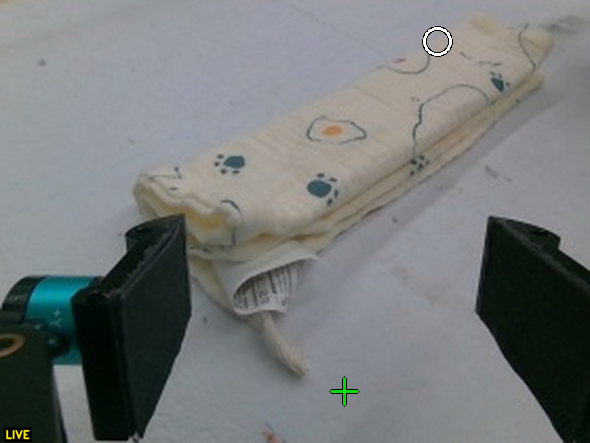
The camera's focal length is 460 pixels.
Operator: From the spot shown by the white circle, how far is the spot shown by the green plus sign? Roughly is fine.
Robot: 10 inches
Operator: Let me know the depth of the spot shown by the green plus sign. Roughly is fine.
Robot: 7 inches
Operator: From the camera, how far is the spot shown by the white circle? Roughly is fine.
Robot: 12 inches
